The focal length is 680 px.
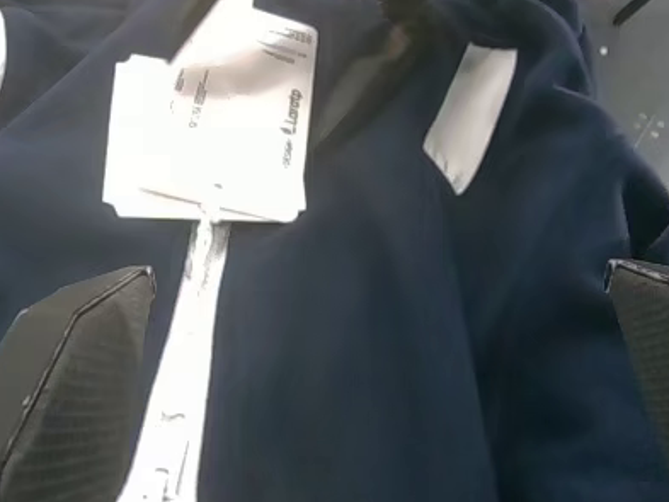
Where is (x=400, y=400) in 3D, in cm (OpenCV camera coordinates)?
(1.9, 4.4, 19.7)

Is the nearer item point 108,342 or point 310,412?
point 108,342

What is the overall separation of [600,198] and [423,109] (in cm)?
7.5

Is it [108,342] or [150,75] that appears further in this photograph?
[150,75]

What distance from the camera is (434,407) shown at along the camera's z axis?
0.642ft

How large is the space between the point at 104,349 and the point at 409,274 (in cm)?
14.8

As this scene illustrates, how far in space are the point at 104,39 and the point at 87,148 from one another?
2.25 inches

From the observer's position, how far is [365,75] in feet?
0.849

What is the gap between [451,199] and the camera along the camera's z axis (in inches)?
9.52

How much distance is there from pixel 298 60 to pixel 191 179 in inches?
2.70

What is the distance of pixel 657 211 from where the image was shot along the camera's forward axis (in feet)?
0.773

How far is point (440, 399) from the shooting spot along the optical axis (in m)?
0.197

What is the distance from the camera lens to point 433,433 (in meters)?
0.192

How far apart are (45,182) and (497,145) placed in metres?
0.159

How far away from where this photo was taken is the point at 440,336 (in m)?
0.207

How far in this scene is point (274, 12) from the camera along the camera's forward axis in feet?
0.900

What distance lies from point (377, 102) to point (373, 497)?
14.5 centimetres

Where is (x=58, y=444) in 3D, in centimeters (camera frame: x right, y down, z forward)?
(-2.8, 2.0, 6.6)

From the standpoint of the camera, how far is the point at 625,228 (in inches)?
8.74

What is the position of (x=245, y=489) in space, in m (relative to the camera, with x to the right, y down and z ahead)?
(-0.023, 0.063, 0.177)

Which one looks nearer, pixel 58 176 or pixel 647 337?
pixel 647 337
